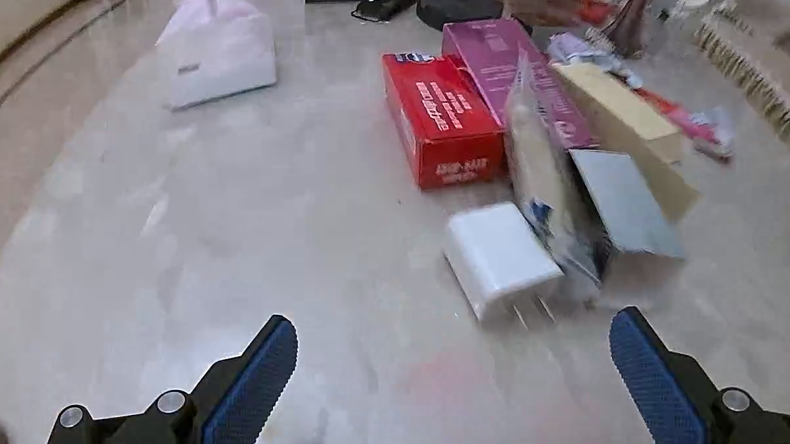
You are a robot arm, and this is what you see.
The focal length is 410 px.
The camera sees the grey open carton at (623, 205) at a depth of 0.177 m.
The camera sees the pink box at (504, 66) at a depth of 0.247 m.
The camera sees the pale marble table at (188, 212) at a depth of 0.186 m.
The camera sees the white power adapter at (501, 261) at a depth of 0.163 m.
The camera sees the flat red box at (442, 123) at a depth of 0.210 m.
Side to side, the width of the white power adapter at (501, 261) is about 0.039 m.
